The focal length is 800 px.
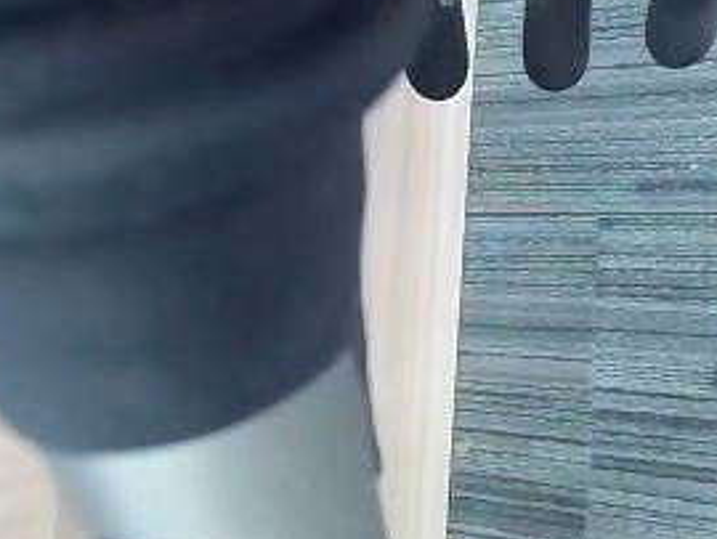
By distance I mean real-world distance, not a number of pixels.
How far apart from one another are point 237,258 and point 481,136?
24.97 inches

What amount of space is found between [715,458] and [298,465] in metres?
0.575

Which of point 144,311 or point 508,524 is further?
point 508,524

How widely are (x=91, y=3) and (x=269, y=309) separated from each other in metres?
0.022

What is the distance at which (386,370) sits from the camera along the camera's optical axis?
0.635 meters

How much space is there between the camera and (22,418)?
0.194 ft

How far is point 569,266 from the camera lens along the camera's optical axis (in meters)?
0.623

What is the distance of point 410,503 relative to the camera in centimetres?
62.6

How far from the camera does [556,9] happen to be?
177 millimetres

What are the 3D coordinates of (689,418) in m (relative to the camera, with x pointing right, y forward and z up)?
(0.244, 0.567, -0.110)

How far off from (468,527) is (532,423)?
10.2cm

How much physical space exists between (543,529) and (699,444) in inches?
5.55

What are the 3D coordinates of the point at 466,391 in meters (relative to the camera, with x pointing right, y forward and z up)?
(0.090, 0.661, -0.102)

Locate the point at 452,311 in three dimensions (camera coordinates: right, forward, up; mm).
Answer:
(78, 657, -35)

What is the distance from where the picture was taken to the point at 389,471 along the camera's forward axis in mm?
632

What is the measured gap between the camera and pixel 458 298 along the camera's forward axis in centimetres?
66.5

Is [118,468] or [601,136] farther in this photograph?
[601,136]

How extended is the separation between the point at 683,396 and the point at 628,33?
11.25 inches

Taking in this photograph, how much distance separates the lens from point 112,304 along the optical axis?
0.173 ft

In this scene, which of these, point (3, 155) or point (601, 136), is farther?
point (601, 136)

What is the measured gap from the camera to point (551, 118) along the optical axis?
0.639m
